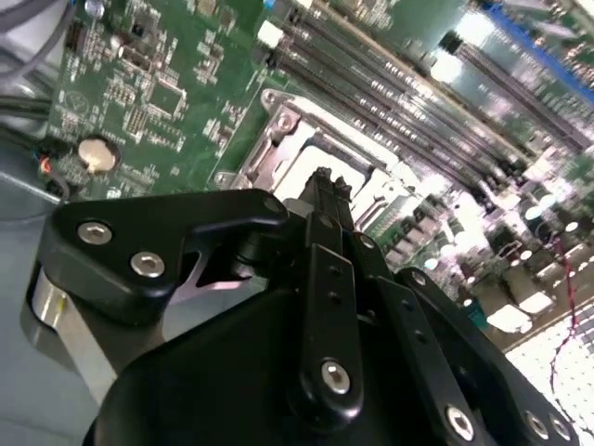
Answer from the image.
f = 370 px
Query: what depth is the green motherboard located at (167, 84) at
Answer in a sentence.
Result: From where the picture was taken, the green motherboard located at (167, 84) is about 18.4 centimeters away.
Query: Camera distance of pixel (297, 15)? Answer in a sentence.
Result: Relative to the camera, pixel (297, 15) sits at a depth of 15.5 centimeters.
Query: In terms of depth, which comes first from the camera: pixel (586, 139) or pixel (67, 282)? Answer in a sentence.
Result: Looking at pixel (586, 139) and pixel (67, 282), the camera sits closer to pixel (67, 282).
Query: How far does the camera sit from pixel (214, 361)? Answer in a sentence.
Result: From the lens, pixel (214, 361) is about 6.4 centimeters away.
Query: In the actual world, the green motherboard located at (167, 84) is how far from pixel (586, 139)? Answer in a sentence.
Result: The direct distance between the green motherboard located at (167, 84) and pixel (586, 139) works out to 21.0 centimeters.
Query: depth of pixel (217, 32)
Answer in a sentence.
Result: Pixel (217, 32) lies at roughly 16.9 centimeters from the camera.
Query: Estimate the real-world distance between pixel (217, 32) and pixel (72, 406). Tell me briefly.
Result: Straight-line distance, pixel (217, 32) to pixel (72, 406): 17.6 centimeters.
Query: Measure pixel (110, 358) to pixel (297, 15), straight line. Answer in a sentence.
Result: A straight line from pixel (110, 358) to pixel (297, 15) would be 14.7 centimeters long.
